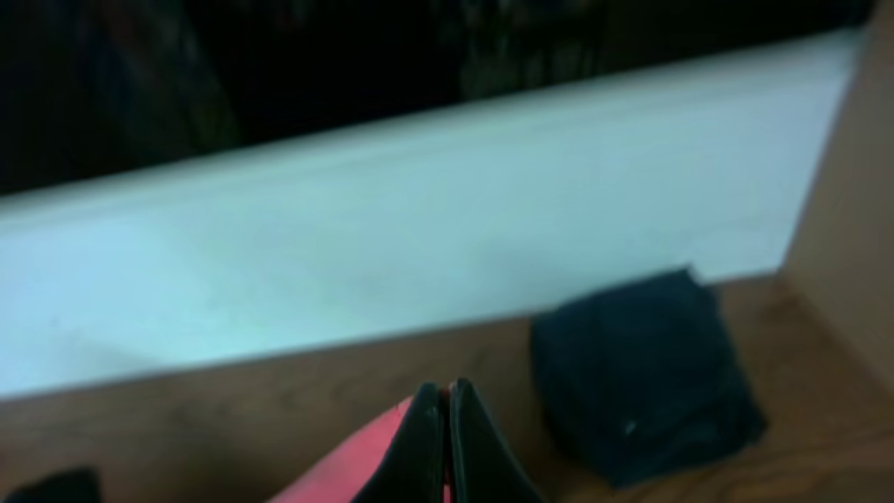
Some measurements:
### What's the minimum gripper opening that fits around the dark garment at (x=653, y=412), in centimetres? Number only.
26.4

